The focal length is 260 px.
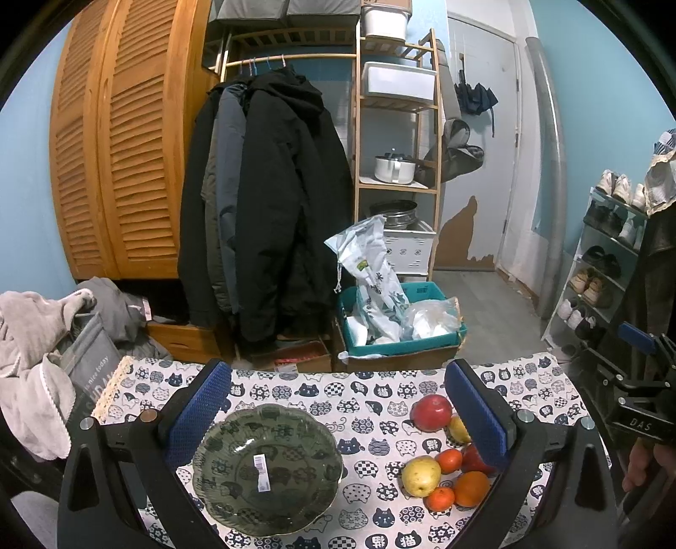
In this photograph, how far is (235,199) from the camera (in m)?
0.581

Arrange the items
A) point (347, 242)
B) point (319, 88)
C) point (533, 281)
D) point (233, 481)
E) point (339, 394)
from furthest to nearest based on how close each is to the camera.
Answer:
point (533, 281), point (319, 88), point (347, 242), point (339, 394), point (233, 481)

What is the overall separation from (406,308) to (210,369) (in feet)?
2.329

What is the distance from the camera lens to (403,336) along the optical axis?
0.712m

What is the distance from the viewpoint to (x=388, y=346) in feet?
2.133

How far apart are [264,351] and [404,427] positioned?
24.35 inches

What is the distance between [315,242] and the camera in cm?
68.5

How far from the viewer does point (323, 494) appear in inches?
11.98

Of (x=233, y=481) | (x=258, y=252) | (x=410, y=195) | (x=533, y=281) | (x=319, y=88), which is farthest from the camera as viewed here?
(x=533, y=281)

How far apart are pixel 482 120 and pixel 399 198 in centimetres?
103.8

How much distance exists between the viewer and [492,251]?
70.65 inches

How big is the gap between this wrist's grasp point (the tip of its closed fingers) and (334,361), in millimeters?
755

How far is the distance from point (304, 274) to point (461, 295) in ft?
3.963

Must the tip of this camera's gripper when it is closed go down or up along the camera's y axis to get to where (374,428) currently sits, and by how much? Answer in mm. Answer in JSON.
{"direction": "down", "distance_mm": 219}

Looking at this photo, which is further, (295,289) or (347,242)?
(295,289)

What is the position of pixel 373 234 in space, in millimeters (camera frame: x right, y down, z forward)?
(109, -147, 742)

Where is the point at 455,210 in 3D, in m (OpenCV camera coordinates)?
(0.835, -0.523, 1.633)

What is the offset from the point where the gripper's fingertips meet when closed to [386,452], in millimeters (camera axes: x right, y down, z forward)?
(87, 254, 242)

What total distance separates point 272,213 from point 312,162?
0.178 metres

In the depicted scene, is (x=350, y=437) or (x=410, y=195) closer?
(x=350, y=437)

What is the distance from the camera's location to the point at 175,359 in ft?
3.030

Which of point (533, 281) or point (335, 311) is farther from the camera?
point (533, 281)

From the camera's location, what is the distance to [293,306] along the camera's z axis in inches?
30.87

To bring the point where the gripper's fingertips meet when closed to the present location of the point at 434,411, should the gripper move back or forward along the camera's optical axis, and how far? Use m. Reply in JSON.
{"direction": "forward", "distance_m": 0.264}

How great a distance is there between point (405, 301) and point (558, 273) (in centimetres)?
120.8

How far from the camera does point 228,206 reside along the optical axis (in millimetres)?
582

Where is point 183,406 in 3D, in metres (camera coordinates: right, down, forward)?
(-0.055, 0.043, 0.073)
